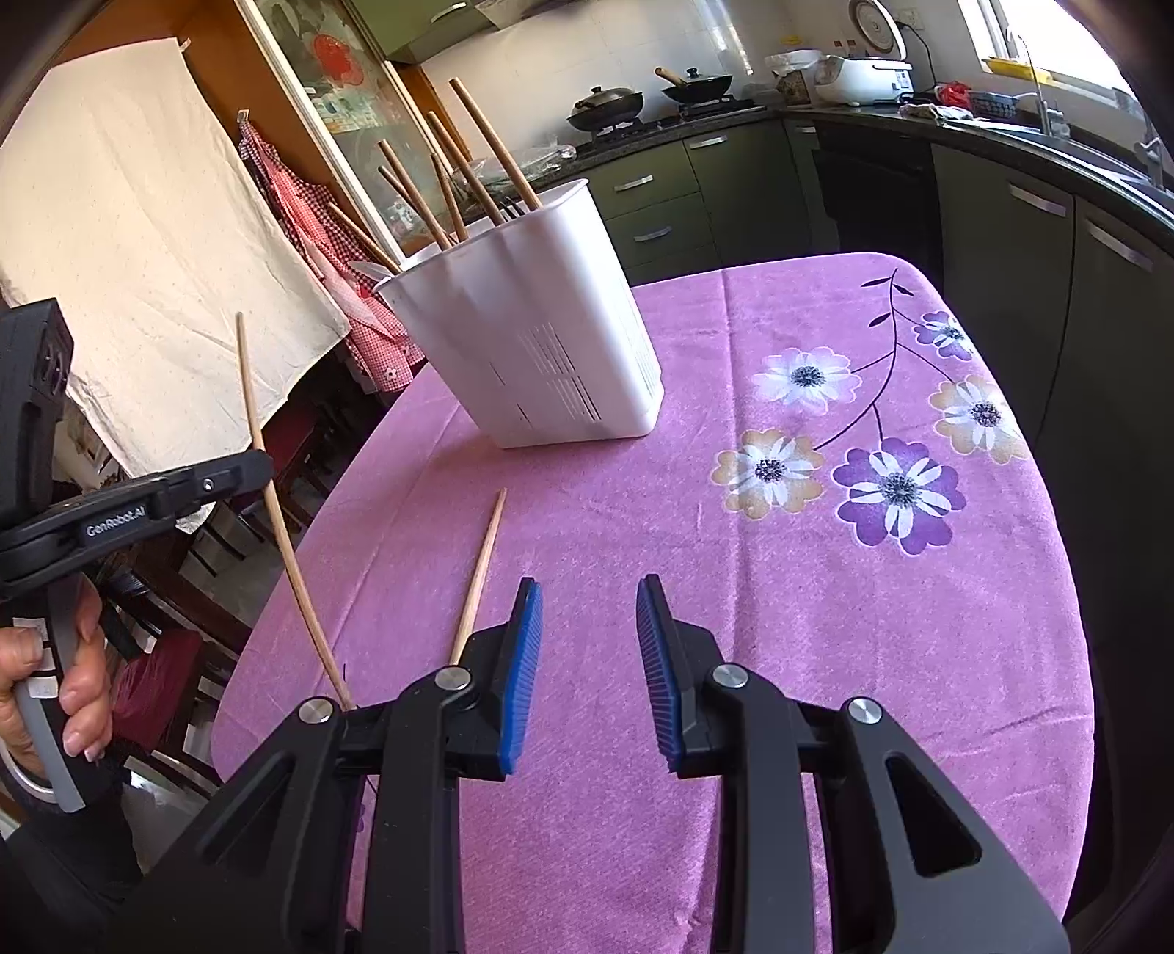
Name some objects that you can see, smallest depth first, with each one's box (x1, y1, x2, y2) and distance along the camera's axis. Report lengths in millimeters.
- green kitchen cabinet: [784, 120, 840, 255], 1048 mm
- red checkered apron: [238, 119, 423, 392], 1152 mm
- black wok: [567, 87, 643, 132], 1280 mm
- green kitchen cabinet: [684, 121, 809, 266], 1326 mm
- green kitchen cabinet: [587, 142, 698, 220], 1388 mm
- black gas stove: [577, 95, 758, 156], 1396 mm
- green kitchen cabinet: [605, 192, 713, 280], 1542 mm

